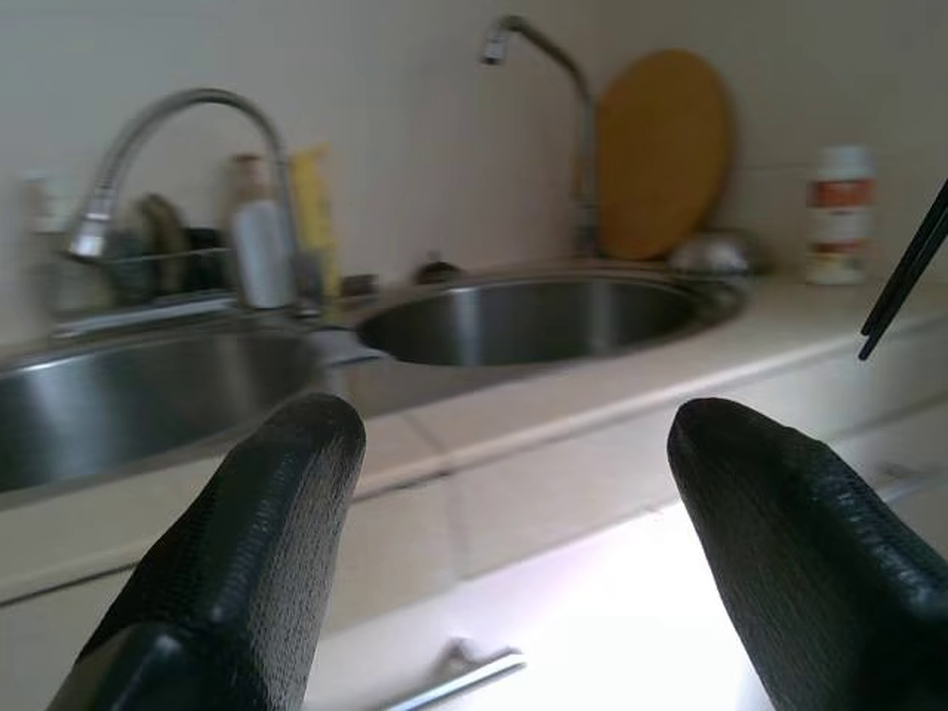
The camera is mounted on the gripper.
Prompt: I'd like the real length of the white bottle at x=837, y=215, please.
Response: Looks like 5.3 inches.

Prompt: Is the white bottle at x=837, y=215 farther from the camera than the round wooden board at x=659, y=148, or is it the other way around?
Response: The farther one is the round wooden board.

